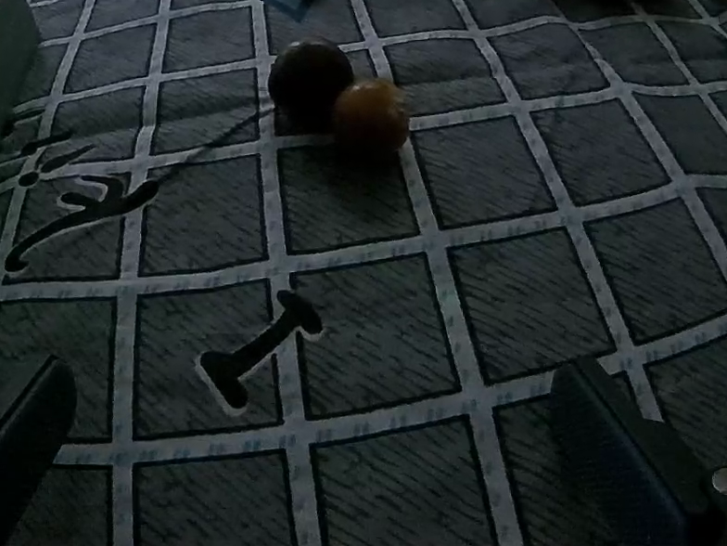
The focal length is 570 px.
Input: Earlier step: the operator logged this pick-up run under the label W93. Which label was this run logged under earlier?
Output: The run was logged under the label W93.
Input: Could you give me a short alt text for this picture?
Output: Two round, fruit-like objects sit side by side on a dark cloth with a pale grid pattern, seen between gripper fingers in dim light.
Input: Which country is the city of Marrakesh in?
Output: Marrakesh is in Morocco.
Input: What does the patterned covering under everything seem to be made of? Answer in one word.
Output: Fabric
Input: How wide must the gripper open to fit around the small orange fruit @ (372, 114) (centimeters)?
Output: Probably around 2.1 cm.
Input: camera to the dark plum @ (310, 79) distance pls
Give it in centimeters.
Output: Around 16.1 cm.
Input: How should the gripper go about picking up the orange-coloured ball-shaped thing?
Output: Close the fingers gently around its sides, taking care not to squeeze hard or knock the darker round thing touching it.
